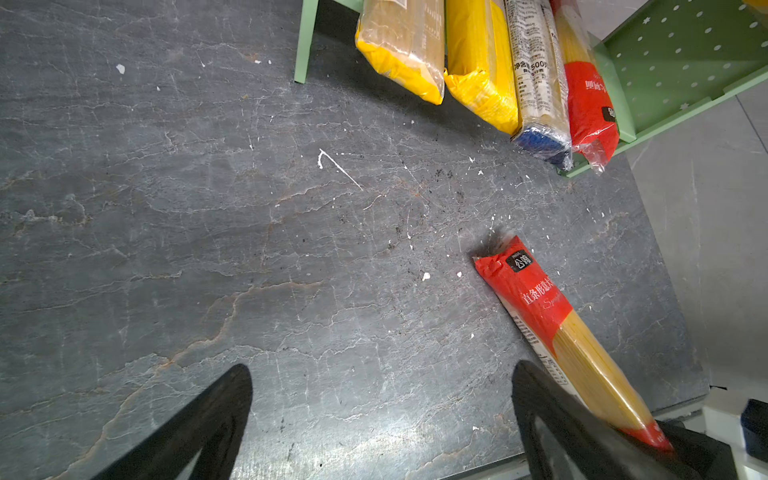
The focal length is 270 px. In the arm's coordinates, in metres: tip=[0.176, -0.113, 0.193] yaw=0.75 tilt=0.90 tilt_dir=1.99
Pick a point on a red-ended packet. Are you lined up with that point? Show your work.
Red-ended packet: pixel (574, 357)
Going straight down, the gripper lands at: (305, 356)
Error right in the picture ≈ 0.288 m
Error up in the picture ≈ -0.006 m
Picture right, in the arm's axes = (cos(yaw), sin(yaw)) = (cos(0.75), sin(0.75)) = (0.732, 0.682)
Picture up, in the arm's axes = (-sin(yaw), cos(yaw)) = (-0.682, 0.732)
Move = error right × picture right + error up × picture up = 0.288 × (0.732, 0.682) + (-0.006) × (-0.682, 0.732) = (0.215, 0.192) m
Goal = tip + move = (0.176, -0.113) + (0.215, 0.192) = (0.391, 0.079) m
Distance to move = √(0.215² + 0.192²) = 0.288 m
Lined up (within 0.02 m)? 0.288 ≥ 0.02, so no
